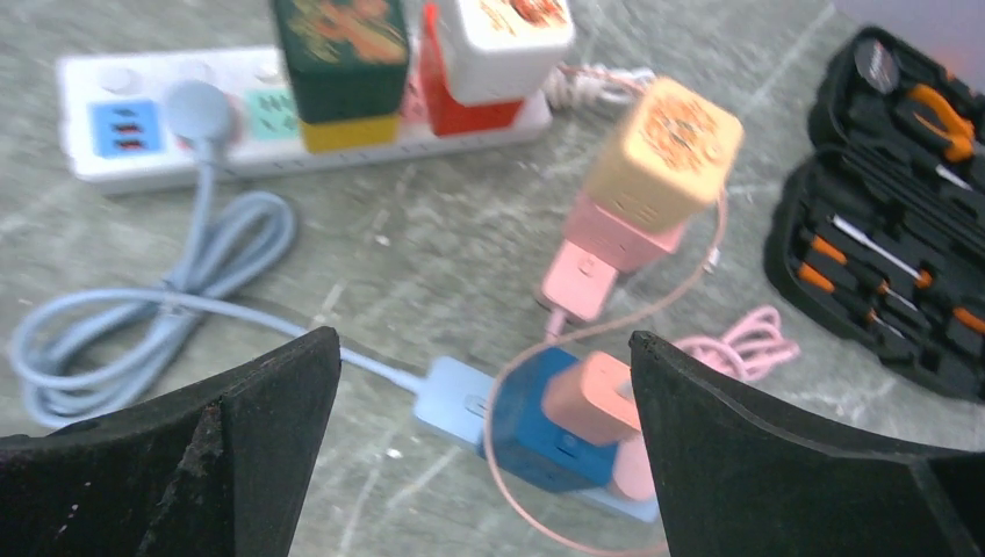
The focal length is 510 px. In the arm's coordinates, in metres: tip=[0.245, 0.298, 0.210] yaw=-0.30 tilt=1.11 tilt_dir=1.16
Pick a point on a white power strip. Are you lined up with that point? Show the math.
White power strip: at (128, 80)
Going straight down, the gripper lands at: (434, 366)
Offset right in the image: about -0.190 m
Offset up in the image: about 0.165 m
Image right, in the arm's axes = (cos(yaw), sin(yaw)) = (cos(-0.30), sin(-0.30)) = (0.955, -0.296)
Image up, in the arm's axes = (-sin(yaw), cos(yaw)) = (0.296, 0.955)
Move = offset right * image right + offset up * image up = -0.190 * (0.955, -0.296) + 0.165 * (0.296, 0.955) = (-0.133, 0.214) m
Target = tip + move = (0.245, 0.298) + (-0.133, 0.214) = (0.112, 0.512) m
Length of the move = sqrt((-0.133)^2 + 0.214^2) = 0.252 m
Lined up (within 0.02 m)? 0.252 >= 0.02, so no
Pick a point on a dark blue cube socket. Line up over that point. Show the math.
Dark blue cube socket: at (548, 457)
Going straight down, the gripper lands at: (434, 366)
Offset right in the image: about 0.055 m
Offset up in the image: about -0.049 m
Image right, in the arm's axes = (cos(yaw), sin(yaw)) = (cos(-0.30), sin(-0.30)) = (0.955, -0.296)
Image up, in the arm's axes = (-sin(yaw), cos(yaw)) = (0.296, 0.955)
Move = offset right * image right + offset up * image up = 0.055 * (0.955, -0.296) + (-0.049) * (0.296, 0.955) = (0.038, -0.063) m
Target = tip + move = (0.245, 0.298) + (0.038, -0.063) = (0.283, 0.235) m
Length of the move = sqrt(0.038^2 + (-0.063)^2) = 0.074 m
Lined up to begin with (within 0.02 m)? 0.074 >= 0.02, so no
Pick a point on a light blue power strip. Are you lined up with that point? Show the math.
Light blue power strip: at (450, 409)
Going straight down, the gripper lands at: (434, 366)
Offset right in the image: about 0.010 m
Offset up in the image: about -0.026 m
Image right, in the arm's axes = (cos(yaw), sin(yaw)) = (cos(-0.30), sin(-0.30)) = (0.955, -0.296)
Image up, in the arm's axes = (-sin(yaw), cos(yaw)) = (0.296, 0.955)
Move = offset right * image right + offset up * image up = 0.010 * (0.955, -0.296) + (-0.026) * (0.296, 0.955) = (0.002, -0.028) m
Target = tip + move = (0.245, 0.298) + (0.002, -0.028) = (0.247, 0.270) m
Length of the move = sqrt(0.002^2 + (-0.028)^2) = 0.028 m
Lined up (within 0.02 m)? 0.028 >= 0.02, so no
